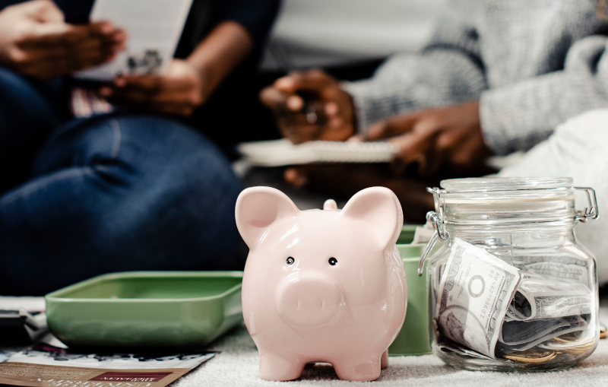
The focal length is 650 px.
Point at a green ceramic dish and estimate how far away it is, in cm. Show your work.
Pixel: (147, 309)
Endpoints: (46, 317), (239, 302)
Span in pixels = √((239 - 46)² + (317 - 302)²) = 194 px
Physical span ≈ 16.0 cm
Depth = focal length × physical span / span in pixels = 650 × 16.0 / 194 = 53.6 cm
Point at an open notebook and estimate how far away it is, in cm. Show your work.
Pixel: (315, 153)
Endpoints: (241, 153), (397, 150)
Span in pixels = √((397 - 241)² + (153 - 150)²) = 156 px
Physical span ≈ 20.4 cm
Depth = focal length × physical span / span in pixels = 650 × 20.4 / 156 = 85.0 cm
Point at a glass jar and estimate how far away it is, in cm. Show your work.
Pixel: (511, 275)
Endpoints: (498, 178), (524, 369)
Span in pixels = √((524 - 498)² + (369 - 178)²) = 193 px
Physical span ≈ 14.3 cm
Depth = focal length × physical span / span in pixels = 650 × 14.3 / 193 = 48.2 cm
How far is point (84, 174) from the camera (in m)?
0.744
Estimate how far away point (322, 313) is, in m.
0.441
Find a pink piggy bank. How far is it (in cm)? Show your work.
Pixel: (322, 281)
Endpoints: (310, 210), (339, 377)
Span in pixels = √((339 - 310)² + (377 - 210)²) = 169 px
Physical span ≈ 12.0 cm
Depth = focal length × physical span / span in pixels = 650 × 12.0 / 169 = 46.2 cm
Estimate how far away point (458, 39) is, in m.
1.053
